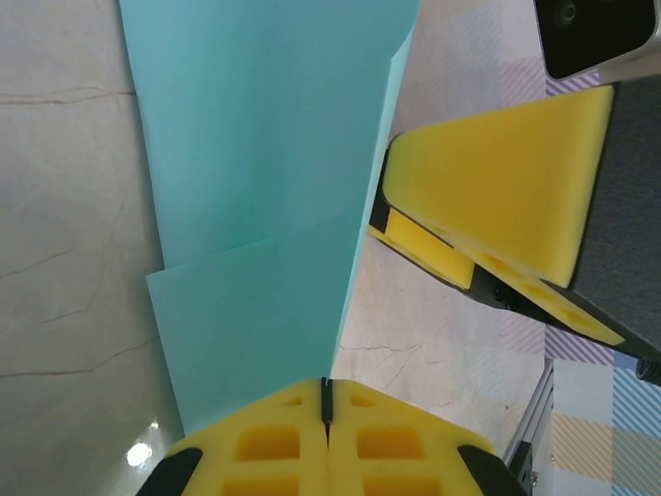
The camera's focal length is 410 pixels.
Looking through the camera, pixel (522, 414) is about 425 mm away.
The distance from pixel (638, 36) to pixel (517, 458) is 402 mm.
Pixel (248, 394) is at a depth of 93 mm.
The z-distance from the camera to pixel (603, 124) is 67 mm.
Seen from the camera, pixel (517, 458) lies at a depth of 399 mm.
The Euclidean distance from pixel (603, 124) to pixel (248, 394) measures 88 mm.
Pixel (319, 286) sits 88 mm from the camera.
